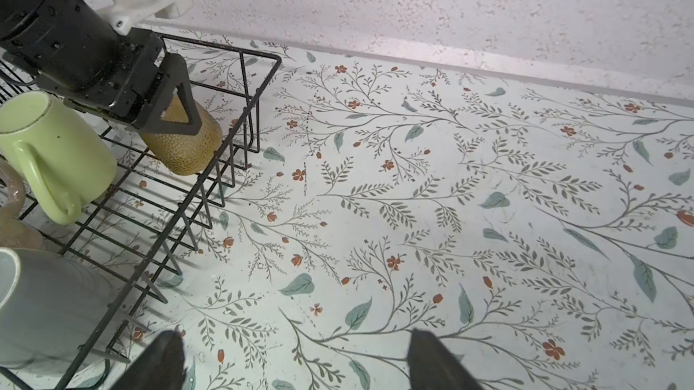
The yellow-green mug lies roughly 33.3 centimetres from the fingertips.
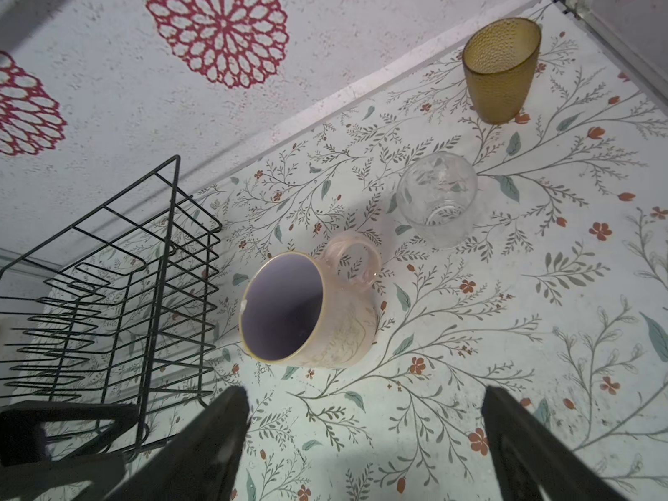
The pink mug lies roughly 12.2 centimetres from the fingertips.
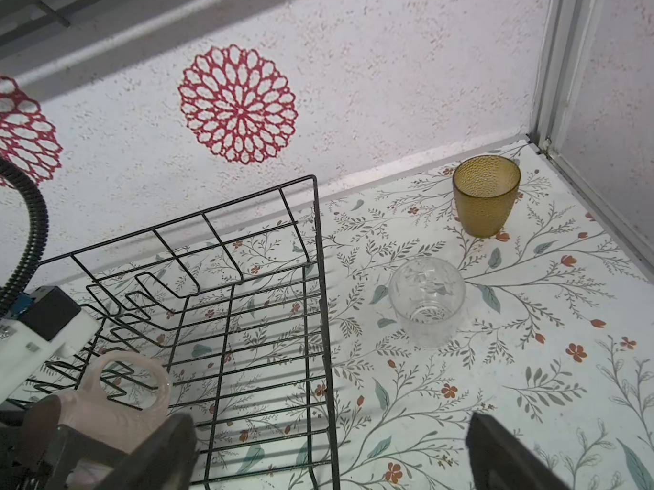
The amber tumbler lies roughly 40.4 centimetres from the fingertips.
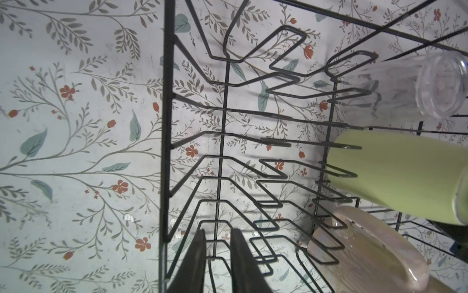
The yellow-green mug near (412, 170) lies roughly 17.9 centimetres from the fingertips.
